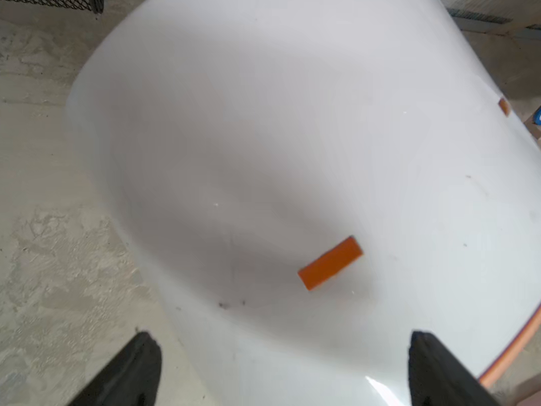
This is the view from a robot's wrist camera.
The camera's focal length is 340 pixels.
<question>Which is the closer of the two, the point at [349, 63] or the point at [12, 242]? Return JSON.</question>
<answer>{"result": "point at [349, 63]"}</answer>
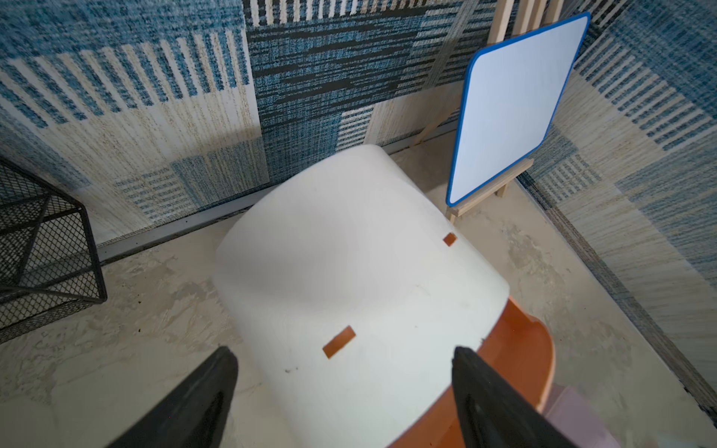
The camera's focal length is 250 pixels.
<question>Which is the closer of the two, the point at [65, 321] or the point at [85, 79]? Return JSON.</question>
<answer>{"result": "point at [85, 79]"}</answer>
